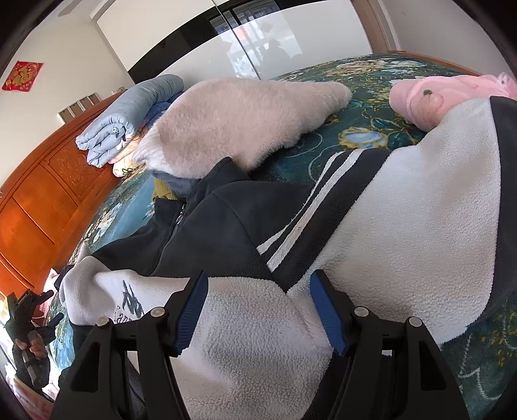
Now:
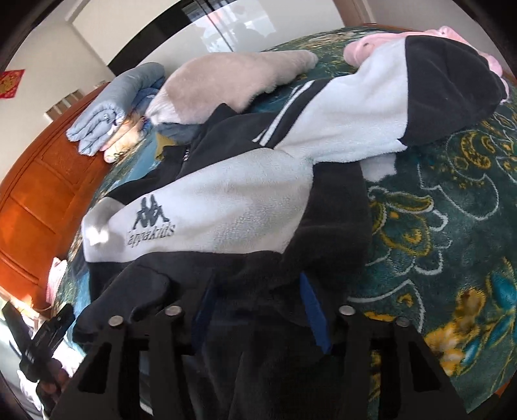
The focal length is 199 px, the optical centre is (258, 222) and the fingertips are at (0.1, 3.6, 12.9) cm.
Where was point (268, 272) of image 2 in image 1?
out of view
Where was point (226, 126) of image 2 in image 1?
[228, 197]
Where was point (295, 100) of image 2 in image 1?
[330, 194]
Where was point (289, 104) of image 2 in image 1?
[319, 199]
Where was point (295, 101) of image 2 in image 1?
[330, 195]
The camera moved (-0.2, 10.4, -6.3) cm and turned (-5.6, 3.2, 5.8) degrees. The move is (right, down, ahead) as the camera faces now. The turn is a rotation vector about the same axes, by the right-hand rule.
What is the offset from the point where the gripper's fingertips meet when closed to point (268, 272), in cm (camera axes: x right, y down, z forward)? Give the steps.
Same point in image 1: out of view, so can't triangulate
Estimated depth ≈ 12.0 cm
Right of the camera = (x − centre x) × depth / focal length = (268 − 258) × 12.0 / 199 = 0.6 cm
Down from the camera = (y − centre y) × depth / focal length = (272 − 222) × 12.0 / 199 = 3.0 cm
From the fingertips = (right, down, depth) − fingertips = (0.6, 3.0, 12.0) − (0.1, 3.6, 12.9) = (0.5, -0.6, -0.9) cm
Is that point where the fingertips would close? yes
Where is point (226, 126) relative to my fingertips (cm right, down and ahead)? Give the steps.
Same point in image 1: (228, 197)
Lens distortion: too large to triangulate
Estimated depth ≈ 27.4 cm
Right of the camera ≈ -4.7 cm
Down from the camera ≈ -14.5 cm
From the fingertips = (right, down, depth) − fingertips = (-4.7, -14.5, 27.4) − (0.1, 3.6, 12.9) = (-4.8, -18.1, 14.5) cm
Is that point where the fingertips would close? no
